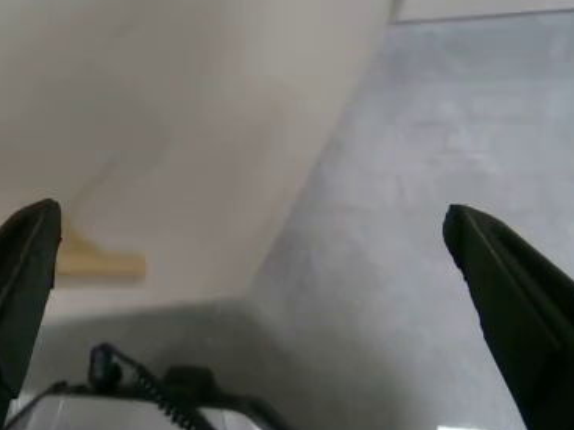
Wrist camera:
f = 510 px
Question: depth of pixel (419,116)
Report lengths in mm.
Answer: 797 mm from the camera.

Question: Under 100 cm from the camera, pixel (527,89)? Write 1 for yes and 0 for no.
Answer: 1

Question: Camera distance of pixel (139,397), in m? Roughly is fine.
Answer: I'd estimate 0.52 m.

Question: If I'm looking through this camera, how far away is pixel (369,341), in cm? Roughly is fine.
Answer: The camera is 76 cm from pixel (369,341).

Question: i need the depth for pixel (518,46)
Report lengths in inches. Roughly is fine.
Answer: 31 in.

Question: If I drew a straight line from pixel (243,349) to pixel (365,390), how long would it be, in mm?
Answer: Best guess: 186 mm.

